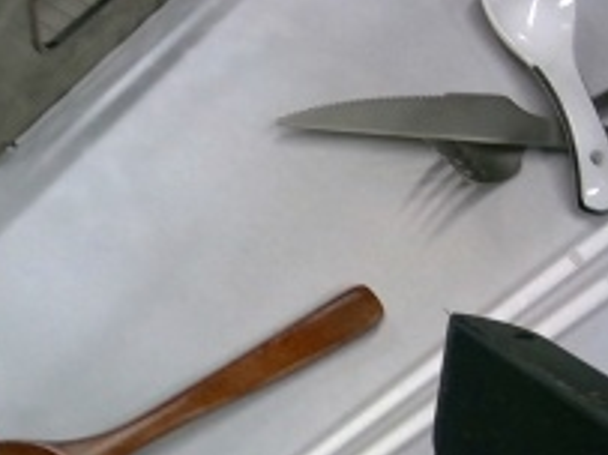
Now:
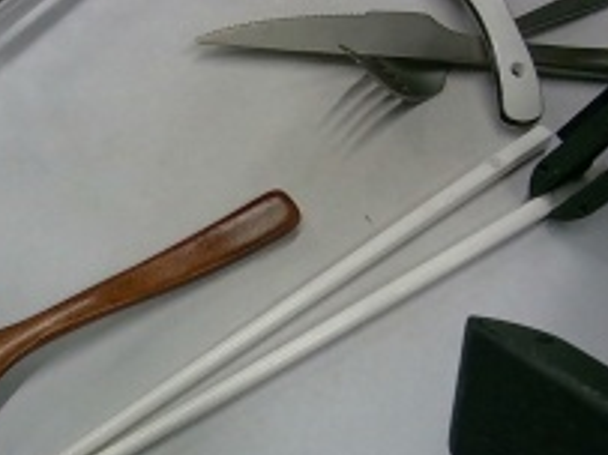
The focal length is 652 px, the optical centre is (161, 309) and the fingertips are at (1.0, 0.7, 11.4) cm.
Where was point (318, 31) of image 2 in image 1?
[396, 114]
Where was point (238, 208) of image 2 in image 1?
[322, 303]
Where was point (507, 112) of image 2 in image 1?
[586, 201]
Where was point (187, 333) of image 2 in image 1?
[276, 433]
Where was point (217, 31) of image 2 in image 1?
[296, 113]
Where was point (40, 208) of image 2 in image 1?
[129, 299]
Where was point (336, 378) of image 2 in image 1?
out of view
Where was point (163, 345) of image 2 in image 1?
[254, 446]
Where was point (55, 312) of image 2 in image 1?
[152, 415]
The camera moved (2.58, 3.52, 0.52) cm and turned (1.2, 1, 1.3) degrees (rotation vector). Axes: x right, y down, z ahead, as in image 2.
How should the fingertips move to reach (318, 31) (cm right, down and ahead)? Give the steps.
Same point in image 1: (396, 114)
Lens distortion: small
Without the rotation = (396, 114) rotated by (-1.2, -1, -1.3) degrees = (378, 125)
Parallax in y = 125 − 31 = 94 px
Pixels from centre = 125 − 309 = -184 px
Depth = (focal length × move down − pixels from centre × move ahead) / parallax = (652 × 3.52 − (-184) × 0.52) / 94 = (2295.04 − (-95.68)) / 94 = 2390.72 / 94 = 25.4 cm
Right of the camera = (x − centre x) × depth / focal length = (318 − 161) × 25.4 / 652 = 6.1 cm
Down from the camera = (y − centre y) × depth / focal length = (31 − 309) × 25.4 / 652 = -10.8 cm
Offset = (right, down, depth) − fingertips = (6.1, -10.8, 25.4) − (1.0, 0.7, 11.4) = (5.1, -11.5, 14.0) cm
Between the fingers? no
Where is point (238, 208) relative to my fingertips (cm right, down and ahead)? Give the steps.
Same point in image 1: (322, 303)
Lens distortion: small
Without the rotation = (322, 303) rotated by (-1.2, -1, -1.3) degrees = (310, 313)
Parallax in y = 313 − 208 = 105 px
Pixels from centre = 313 − 309 = 4 px
Depth = (focal length × move down − pixels from centre × move ahead) / parallax = (652 × 3.52 − 4 × 0.52) / 105 = (2295.04 − 2.08) / 105 = 2292.96 / 105 = 21.8 cm
Right of the camera = (x − centre x) × depth / focal length = (238 − 161) × 21.8 / 652 = 2.6 cm
Down from the camera = (y − centre y) × depth / focal length = (208 − 309) × 21.8 / 652 = -3.4 cm
Offset = (right, down, depth) − fingertips = (2.6, -3.4, 21.8) − (1.0, 0.7, 11.4) = (1.6, -4.1, 10.4) cm
Between the fingers? no
